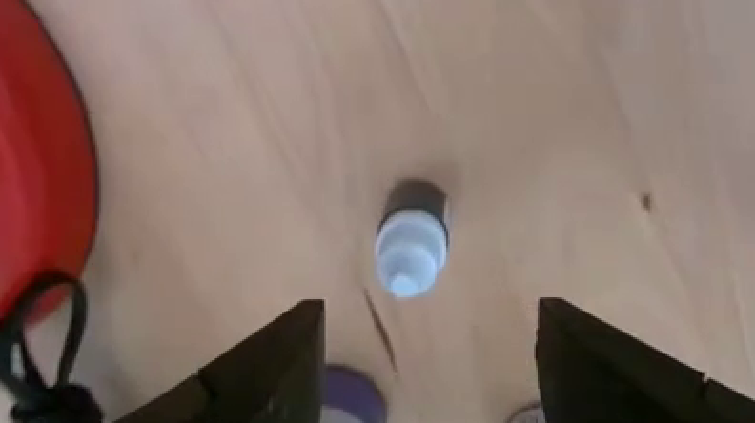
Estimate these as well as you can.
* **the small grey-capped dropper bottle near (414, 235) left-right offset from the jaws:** Left 2 millimeters.
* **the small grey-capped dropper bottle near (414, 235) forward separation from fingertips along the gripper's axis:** 43 millimeters.
